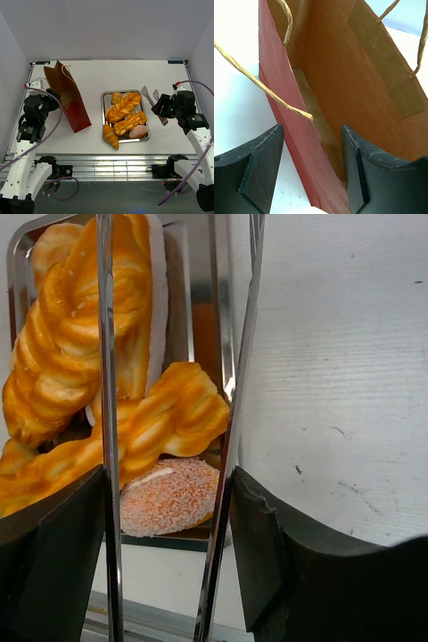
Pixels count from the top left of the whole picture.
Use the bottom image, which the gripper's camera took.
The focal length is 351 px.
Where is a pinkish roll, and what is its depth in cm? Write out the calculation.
Position in the image: (171, 495)
Endpoints: (170, 459), (170, 533)
Apparent size = 533 - 459 = 74 px
Actual size ≈ 6.1 cm
Distance from the camera = focal length · actual size / apparent size = 351 · 6.1 / 74 = 28.9 cm
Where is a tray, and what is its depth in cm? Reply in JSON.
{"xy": [201, 303], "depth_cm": 31.8}
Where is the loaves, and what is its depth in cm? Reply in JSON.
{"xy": [68, 356], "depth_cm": 26.0}
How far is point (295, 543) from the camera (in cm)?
6.8
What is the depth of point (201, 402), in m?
0.279
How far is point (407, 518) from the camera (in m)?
0.263
